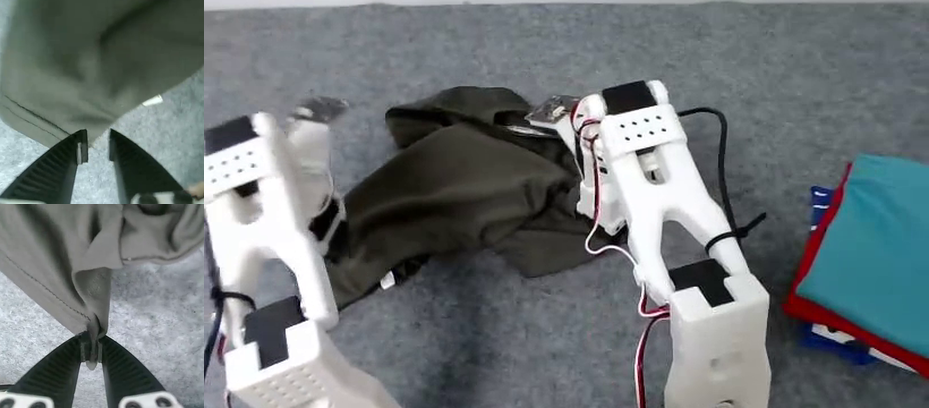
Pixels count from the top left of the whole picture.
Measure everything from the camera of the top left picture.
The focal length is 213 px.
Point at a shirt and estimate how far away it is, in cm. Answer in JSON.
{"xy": [91, 57], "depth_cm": 15.1}
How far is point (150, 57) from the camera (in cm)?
15.5
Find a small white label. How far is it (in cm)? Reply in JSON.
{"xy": [152, 101], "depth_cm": 17.5}
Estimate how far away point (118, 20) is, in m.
0.14
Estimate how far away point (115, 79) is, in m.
0.16
